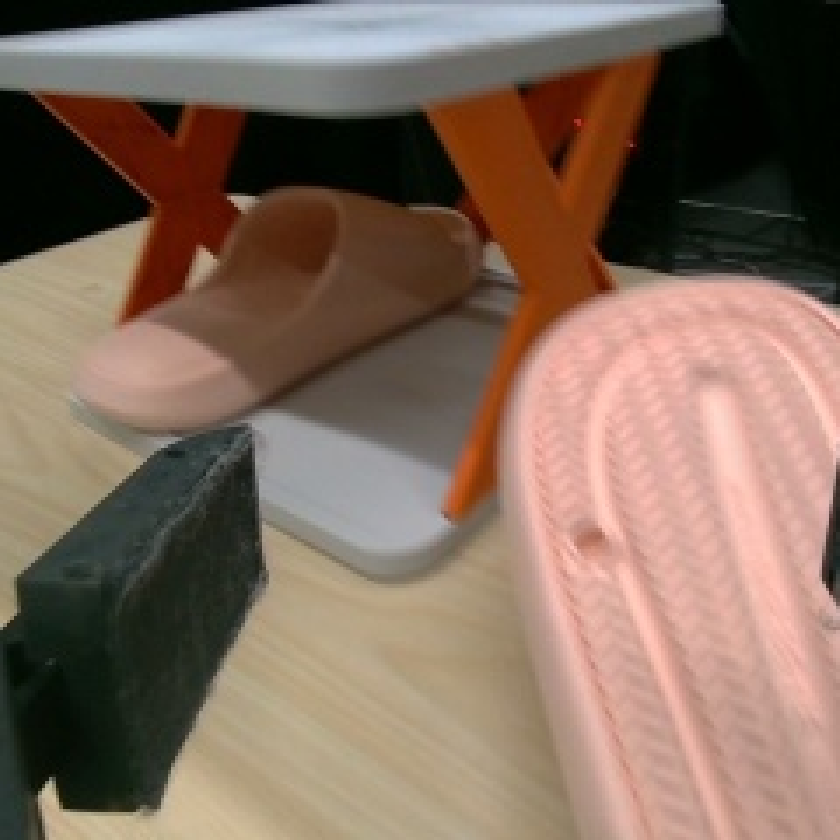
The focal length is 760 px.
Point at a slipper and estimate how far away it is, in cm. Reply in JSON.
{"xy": [344, 264], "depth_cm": 38.8}
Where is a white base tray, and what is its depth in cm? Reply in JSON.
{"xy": [358, 435], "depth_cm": 34.1}
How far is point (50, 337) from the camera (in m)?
0.471
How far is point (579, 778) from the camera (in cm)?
15.2
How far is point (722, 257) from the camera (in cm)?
215.8
